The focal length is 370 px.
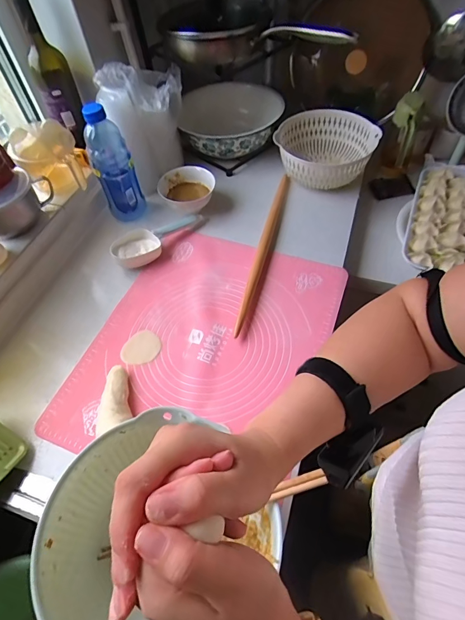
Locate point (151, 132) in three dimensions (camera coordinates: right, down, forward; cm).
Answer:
(-18.5, -40.7, 83.5)

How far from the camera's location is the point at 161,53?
0.85 metres

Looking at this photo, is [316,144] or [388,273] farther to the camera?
[388,273]

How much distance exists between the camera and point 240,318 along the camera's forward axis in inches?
26.29

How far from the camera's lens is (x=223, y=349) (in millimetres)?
643

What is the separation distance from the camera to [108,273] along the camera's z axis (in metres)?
0.92

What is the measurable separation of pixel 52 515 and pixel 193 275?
1.533ft

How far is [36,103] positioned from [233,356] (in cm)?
72.5

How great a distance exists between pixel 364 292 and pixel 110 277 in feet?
1.99

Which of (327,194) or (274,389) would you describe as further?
(327,194)

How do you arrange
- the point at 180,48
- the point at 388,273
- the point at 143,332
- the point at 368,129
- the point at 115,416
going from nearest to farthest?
the point at 115,416 → the point at 143,332 → the point at 180,48 → the point at 368,129 → the point at 388,273

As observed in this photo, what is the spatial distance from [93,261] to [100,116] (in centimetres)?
34.0

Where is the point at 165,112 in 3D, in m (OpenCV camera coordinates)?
(-0.146, -0.429, 0.794)

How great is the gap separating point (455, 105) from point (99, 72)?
0.75m

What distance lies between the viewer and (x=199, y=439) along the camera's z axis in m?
0.23

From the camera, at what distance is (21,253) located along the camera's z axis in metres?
0.70

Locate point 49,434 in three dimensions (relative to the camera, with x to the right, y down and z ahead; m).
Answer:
(-0.287, 0.195, 0.572)

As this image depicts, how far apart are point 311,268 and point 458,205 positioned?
36.3 cm

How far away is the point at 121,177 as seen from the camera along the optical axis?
0.77 m

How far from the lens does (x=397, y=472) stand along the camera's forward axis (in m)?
0.40

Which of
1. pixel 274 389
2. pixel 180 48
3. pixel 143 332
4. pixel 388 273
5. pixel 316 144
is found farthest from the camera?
pixel 388 273

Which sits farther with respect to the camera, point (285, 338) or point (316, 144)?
point (316, 144)

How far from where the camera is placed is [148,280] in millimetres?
744
